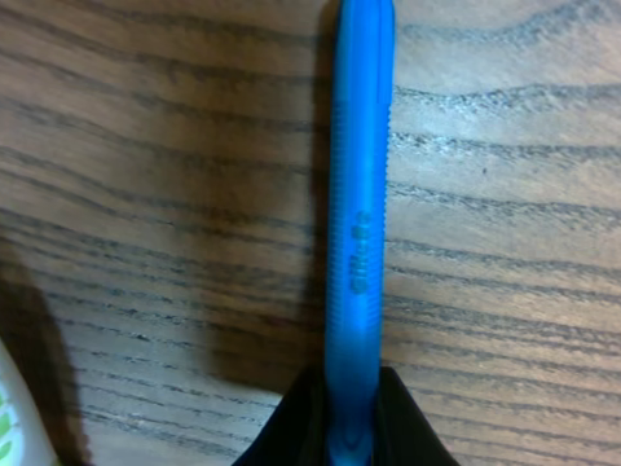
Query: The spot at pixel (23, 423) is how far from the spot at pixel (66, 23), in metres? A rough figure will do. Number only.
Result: 0.08
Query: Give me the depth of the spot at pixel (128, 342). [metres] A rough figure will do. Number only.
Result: 0.10
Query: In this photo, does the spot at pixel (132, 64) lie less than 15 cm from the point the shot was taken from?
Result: Yes.
